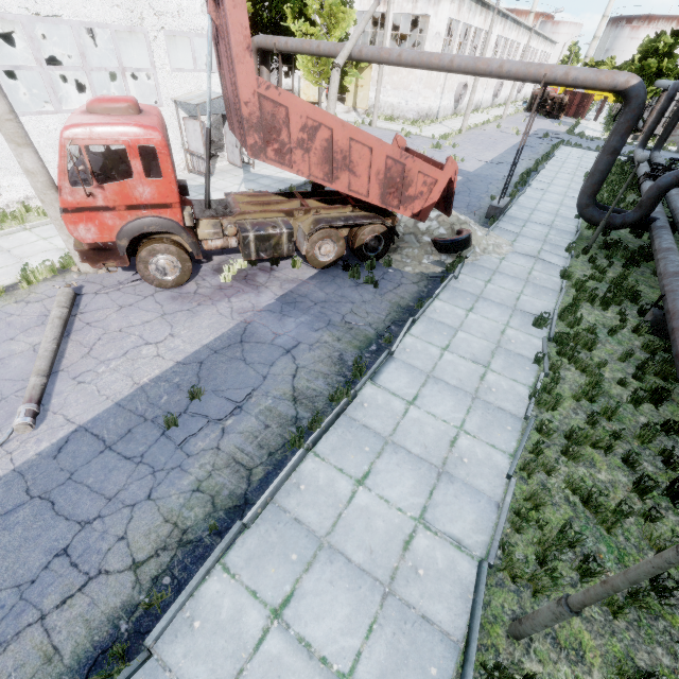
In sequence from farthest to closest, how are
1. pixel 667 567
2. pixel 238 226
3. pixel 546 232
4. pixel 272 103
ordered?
1. pixel 546 232
2. pixel 238 226
3. pixel 272 103
4. pixel 667 567

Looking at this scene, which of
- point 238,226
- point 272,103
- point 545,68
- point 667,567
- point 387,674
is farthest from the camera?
point 545,68

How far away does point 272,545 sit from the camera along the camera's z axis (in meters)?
4.65

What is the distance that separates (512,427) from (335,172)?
7061mm

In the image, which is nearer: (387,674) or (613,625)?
(387,674)

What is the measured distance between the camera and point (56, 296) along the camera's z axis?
7.90 metres

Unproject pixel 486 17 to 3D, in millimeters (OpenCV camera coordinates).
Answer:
(15879, -34796, 36688)

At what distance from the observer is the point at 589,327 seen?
29.5 ft

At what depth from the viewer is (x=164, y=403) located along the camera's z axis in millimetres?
6266

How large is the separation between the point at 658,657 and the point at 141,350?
30.7 feet

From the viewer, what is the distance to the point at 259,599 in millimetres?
4188

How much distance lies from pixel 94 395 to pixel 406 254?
9.38 meters

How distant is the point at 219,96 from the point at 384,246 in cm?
1071

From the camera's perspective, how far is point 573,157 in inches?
1088

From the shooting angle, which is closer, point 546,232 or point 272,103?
point 272,103

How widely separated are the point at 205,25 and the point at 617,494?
2098 centimetres

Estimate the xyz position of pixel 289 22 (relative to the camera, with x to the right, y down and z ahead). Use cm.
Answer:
(-294, -1847, 1980)

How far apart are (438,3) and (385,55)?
23182 millimetres

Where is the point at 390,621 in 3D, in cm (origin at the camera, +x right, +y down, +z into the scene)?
(63, 343, 414)

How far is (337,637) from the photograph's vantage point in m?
3.99

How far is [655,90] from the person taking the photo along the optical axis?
113 feet

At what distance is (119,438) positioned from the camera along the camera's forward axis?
18.6 ft

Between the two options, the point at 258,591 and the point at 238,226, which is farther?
the point at 238,226
